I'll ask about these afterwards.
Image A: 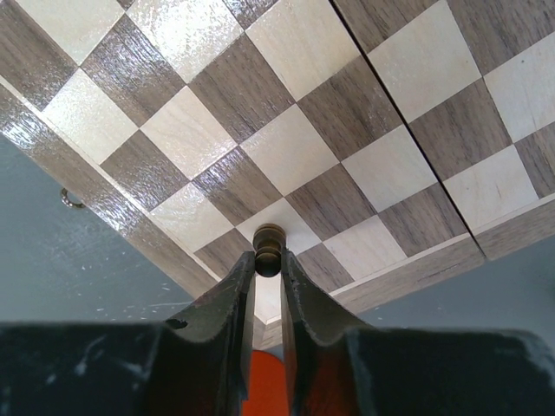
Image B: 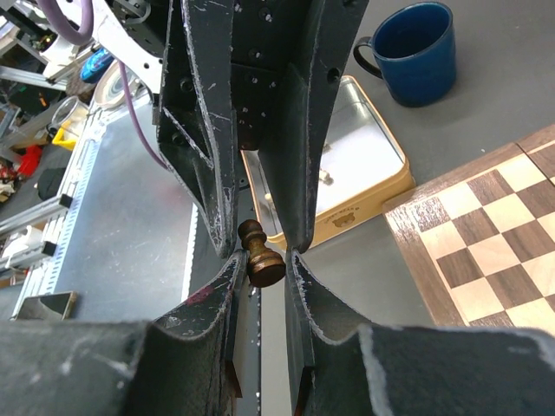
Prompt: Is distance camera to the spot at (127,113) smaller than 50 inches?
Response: Yes.

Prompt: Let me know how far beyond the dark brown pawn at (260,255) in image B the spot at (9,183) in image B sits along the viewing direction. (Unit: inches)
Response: Approx. 112.5 inches.

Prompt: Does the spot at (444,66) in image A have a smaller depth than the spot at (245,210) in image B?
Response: Yes.

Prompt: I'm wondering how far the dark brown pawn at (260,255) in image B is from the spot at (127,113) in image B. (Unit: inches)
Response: Approx. 33.8 inches.

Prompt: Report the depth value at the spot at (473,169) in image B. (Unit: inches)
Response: Approx. 13.4 inches.

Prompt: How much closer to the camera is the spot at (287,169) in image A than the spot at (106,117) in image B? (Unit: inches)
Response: 30.3 inches.

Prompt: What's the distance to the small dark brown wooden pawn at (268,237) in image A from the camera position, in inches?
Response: Approx. 6.1 inches.

